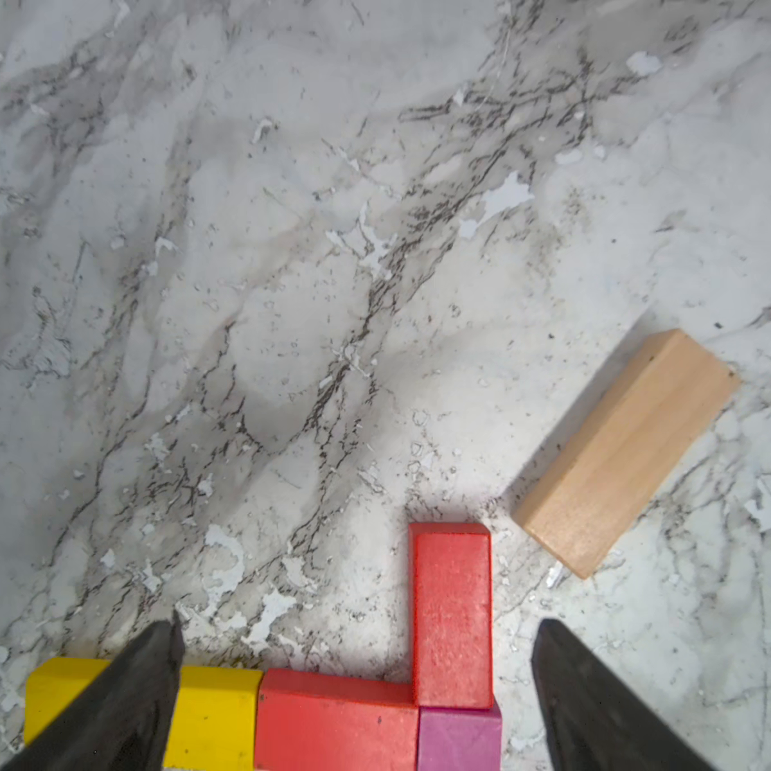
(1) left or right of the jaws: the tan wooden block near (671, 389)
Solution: Going by the photo, right.
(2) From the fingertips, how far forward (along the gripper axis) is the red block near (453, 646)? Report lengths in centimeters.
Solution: About 4.2 cm along the axis.
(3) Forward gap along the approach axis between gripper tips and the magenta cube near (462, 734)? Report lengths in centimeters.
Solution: The magenta cube near (462, 734): 2.7 cm.
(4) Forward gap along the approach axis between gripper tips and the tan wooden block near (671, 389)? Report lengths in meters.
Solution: Something like 0.078 m.
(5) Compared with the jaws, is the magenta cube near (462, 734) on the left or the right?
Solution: Right, as far as I can tell.
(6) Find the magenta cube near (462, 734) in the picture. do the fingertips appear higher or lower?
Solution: The fingertips are higher in the picture.
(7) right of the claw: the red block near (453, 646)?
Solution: Yes
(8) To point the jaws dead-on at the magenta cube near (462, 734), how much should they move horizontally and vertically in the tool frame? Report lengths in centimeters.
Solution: Go 4.3 cm to the right and 9.0 cm down.
